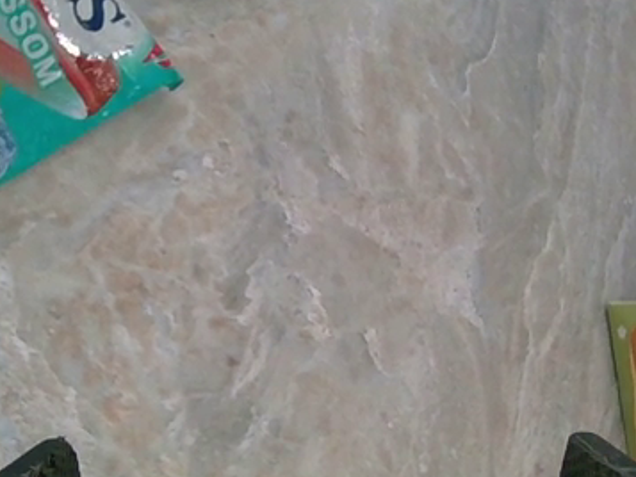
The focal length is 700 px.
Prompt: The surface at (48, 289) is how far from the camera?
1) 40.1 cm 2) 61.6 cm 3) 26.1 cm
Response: 3)

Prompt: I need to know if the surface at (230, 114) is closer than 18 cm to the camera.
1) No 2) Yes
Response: 1)

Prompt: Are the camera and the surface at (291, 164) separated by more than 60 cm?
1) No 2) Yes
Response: 1)

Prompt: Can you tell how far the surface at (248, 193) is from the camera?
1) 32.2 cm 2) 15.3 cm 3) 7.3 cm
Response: 1)

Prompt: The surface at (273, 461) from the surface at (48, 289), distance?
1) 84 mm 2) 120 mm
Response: 2)

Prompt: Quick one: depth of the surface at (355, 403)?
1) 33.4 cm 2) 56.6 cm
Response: 1)

